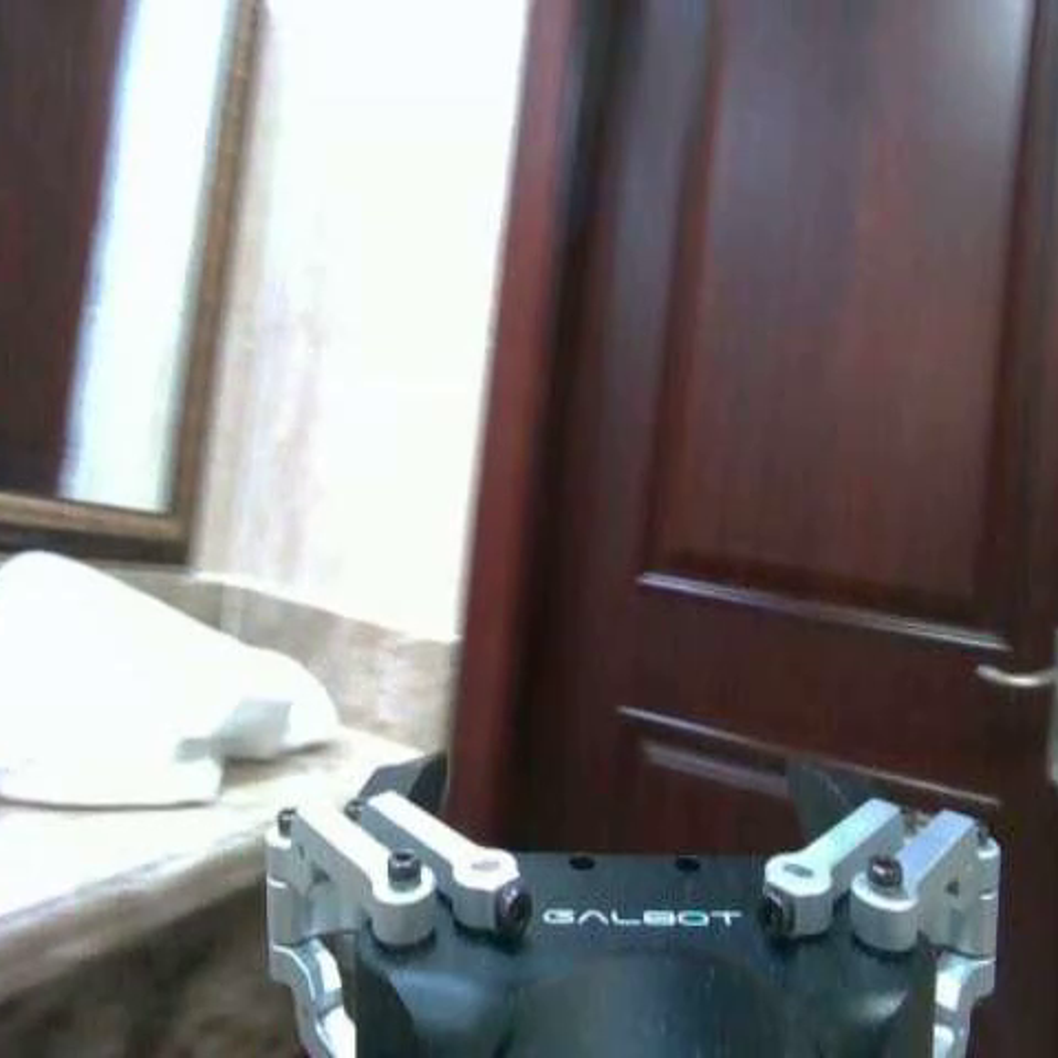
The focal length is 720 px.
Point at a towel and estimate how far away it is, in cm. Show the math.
Pixel: (98, 706)
Opposite edges: (88, 807), (132, 587)
Span in the image = √((132 - 88)² + (807 - 587)²) = 224 px
Physical span ≈ 19.9 cm
Depth = focal length · physical span / span in the image = 720 · 19.9 / 224 = 64.0 cm
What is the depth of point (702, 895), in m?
0.12
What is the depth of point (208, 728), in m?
0.68
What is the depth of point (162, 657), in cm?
69.1
